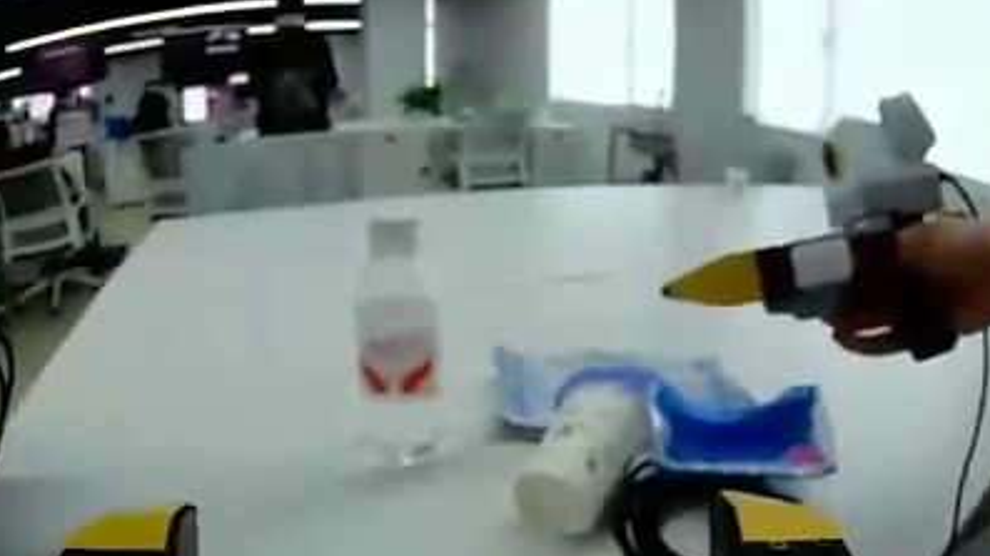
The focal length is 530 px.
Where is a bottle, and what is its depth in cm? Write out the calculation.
Location: (397, 315)
Endpoints: (358, 344), (438, 340)
Span in the image = √((438 - 358)² + (344 - 340)²) = 80 px
Physical span ≈ 5.0 cm
Depth = focal length · physical span / span in the image = 530 · 5.0 / 80 = 33.1 cm
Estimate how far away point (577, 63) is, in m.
4.135
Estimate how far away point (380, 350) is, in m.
0.326
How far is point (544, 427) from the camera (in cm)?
38.8
